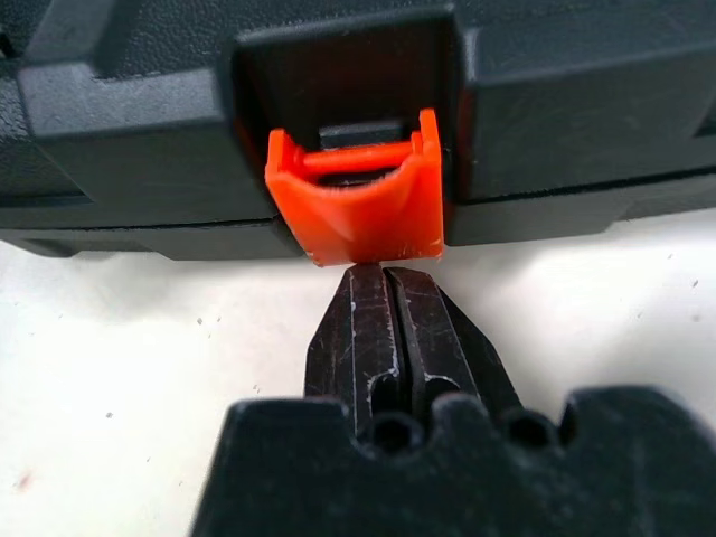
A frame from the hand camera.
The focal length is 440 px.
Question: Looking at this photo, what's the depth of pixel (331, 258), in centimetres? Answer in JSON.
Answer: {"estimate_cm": 9.6}

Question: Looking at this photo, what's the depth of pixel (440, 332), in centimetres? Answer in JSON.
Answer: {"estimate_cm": 7.2}

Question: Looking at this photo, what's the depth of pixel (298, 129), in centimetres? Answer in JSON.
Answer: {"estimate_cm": 7.2}

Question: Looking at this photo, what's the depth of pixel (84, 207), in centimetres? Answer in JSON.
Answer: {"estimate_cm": 8.0}

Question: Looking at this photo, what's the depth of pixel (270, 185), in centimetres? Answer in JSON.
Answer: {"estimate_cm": 6.8}

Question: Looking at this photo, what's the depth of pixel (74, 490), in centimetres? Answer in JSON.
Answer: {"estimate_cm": 11.0}

